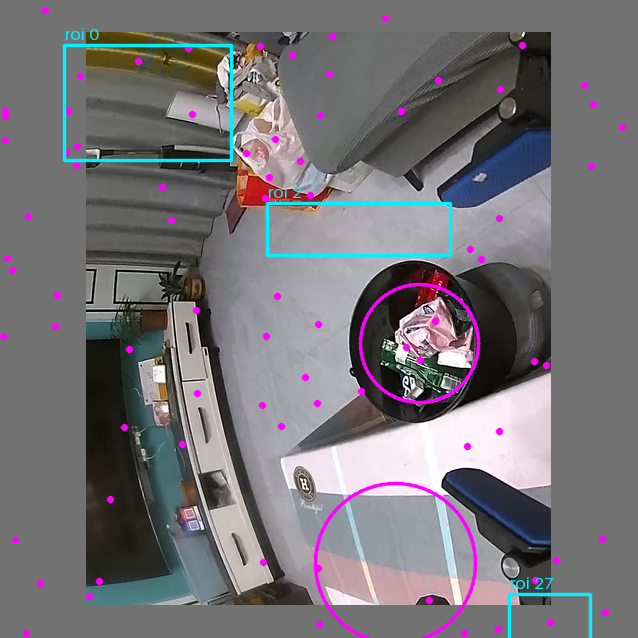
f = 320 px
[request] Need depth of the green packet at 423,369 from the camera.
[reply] 41.2cm.
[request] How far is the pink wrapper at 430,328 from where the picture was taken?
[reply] 35.8cm.
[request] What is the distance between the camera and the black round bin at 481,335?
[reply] 33.1cm.
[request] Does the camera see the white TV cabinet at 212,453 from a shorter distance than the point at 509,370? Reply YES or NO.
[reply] NO.
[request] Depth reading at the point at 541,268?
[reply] 60.1cm.
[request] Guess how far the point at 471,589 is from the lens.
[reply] 29.2cm.
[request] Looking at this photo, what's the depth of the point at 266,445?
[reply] 165.2cm.
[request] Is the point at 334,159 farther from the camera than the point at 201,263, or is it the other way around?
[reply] The point at 201,263.
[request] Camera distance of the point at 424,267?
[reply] 41.7cm.
